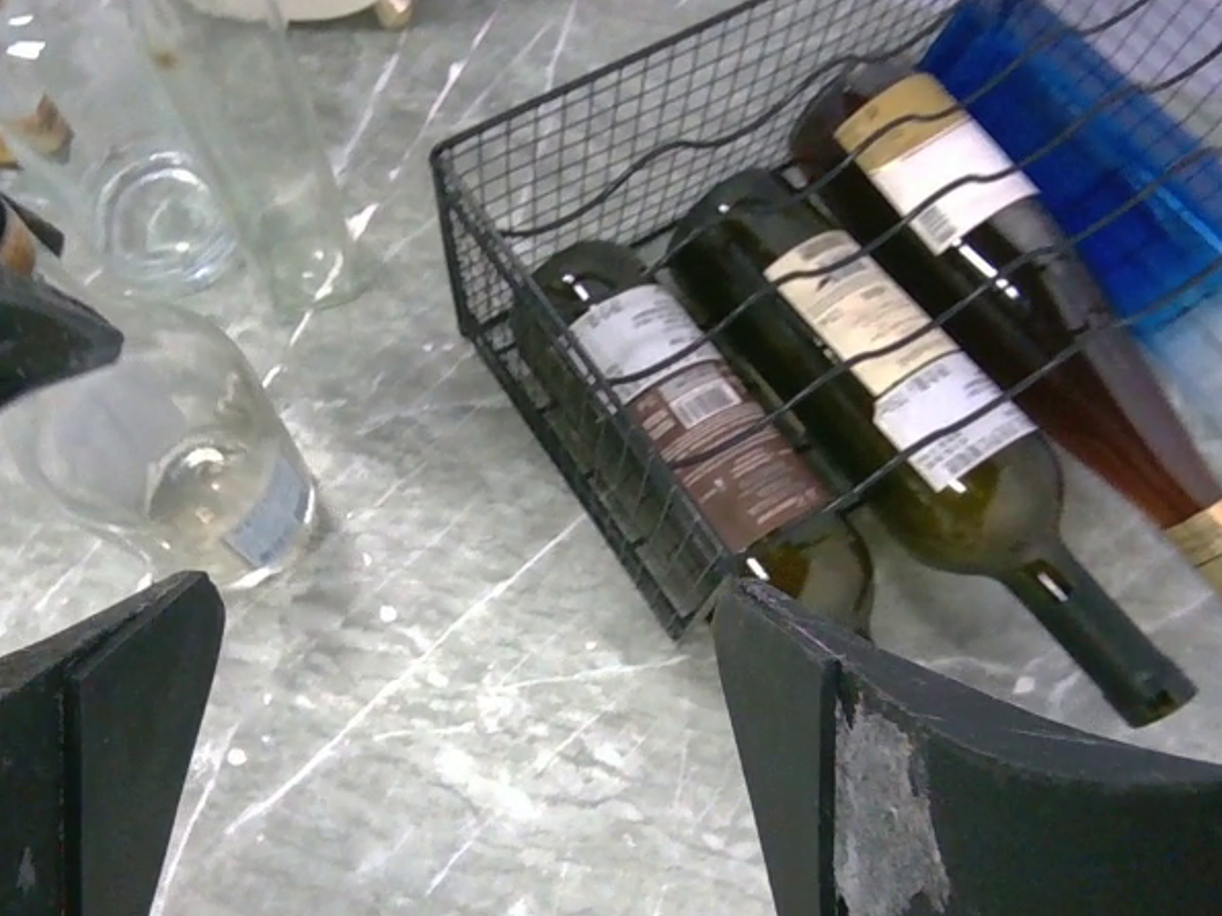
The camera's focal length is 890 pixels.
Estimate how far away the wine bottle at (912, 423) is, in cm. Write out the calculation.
Actual span ≈ 29.0 cm
Opposite edges: (707, 198), (1171, 709)
Apparent span = √((1171 - 707)² + (709 - 198)²) = 690 px
Distance = focal length × actual span / apparent span = 890 × 29.0 / 690 = 37.4 cm
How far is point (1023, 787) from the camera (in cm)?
6.3
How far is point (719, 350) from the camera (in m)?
0.438
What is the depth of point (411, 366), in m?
0.476
